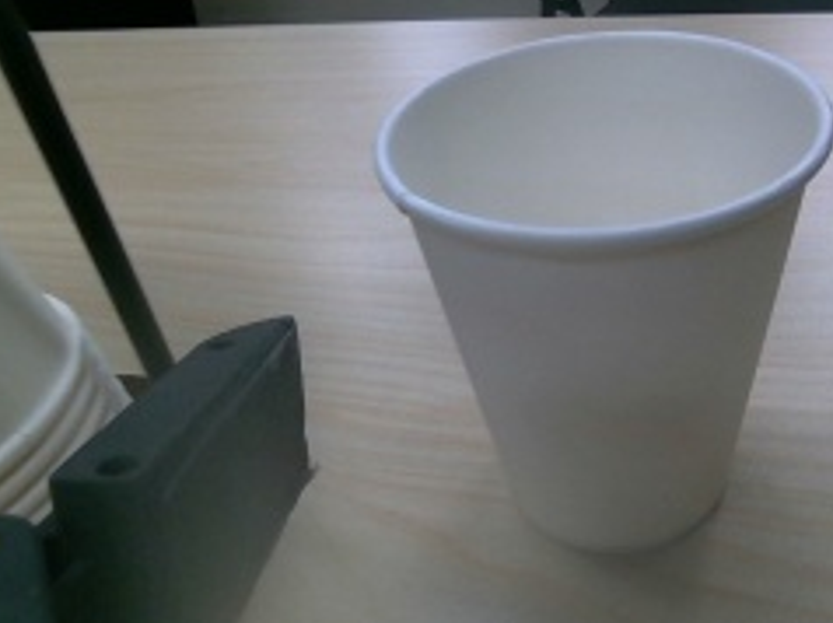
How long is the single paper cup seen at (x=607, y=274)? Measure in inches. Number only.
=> 3.7
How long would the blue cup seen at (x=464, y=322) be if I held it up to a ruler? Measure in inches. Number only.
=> Not in view
